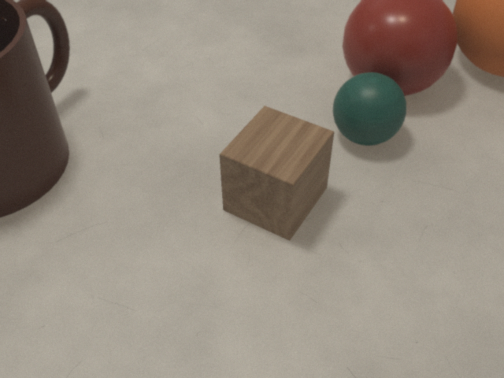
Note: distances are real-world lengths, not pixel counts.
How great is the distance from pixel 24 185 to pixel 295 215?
0.15m

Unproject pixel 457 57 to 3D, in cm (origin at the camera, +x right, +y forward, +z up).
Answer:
(14.9, 40.9, 9.5)

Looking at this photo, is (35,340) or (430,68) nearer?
(35,340)

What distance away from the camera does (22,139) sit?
0.949 feet

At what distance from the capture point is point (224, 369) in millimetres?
248

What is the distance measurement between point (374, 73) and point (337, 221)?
0.09 m

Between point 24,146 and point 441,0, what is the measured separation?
0.843 feet

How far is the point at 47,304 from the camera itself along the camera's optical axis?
0.27 meters

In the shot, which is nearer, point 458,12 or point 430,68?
point 430,68

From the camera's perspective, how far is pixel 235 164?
278mm

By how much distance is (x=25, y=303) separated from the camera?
27.1 cm

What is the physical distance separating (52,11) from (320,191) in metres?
0.19

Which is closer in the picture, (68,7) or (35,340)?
(35,340)

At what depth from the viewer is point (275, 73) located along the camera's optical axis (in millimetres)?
397

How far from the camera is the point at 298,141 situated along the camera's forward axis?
0.934 ft

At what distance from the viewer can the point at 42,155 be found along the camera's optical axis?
0.31 metres

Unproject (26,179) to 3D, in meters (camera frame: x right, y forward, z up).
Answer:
(-0.121, 0.303, 0.005)
